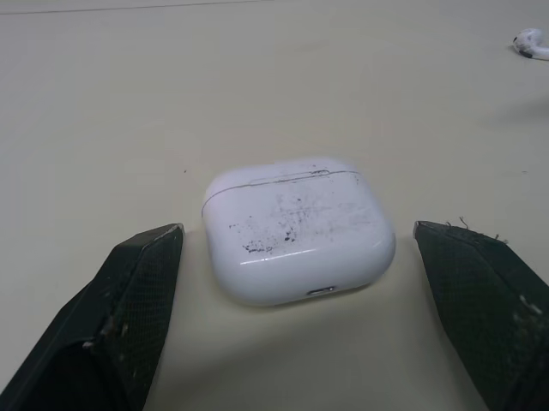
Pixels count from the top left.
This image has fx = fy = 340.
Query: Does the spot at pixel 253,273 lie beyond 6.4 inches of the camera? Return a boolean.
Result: False
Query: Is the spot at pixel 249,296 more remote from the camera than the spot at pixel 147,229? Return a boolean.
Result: False
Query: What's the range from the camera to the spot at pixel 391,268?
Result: 4.0 inches
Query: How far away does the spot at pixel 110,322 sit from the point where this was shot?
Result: 2.3 inches
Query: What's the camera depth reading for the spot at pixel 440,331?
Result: 3.5 inches
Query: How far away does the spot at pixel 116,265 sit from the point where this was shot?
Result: 2.6 inches
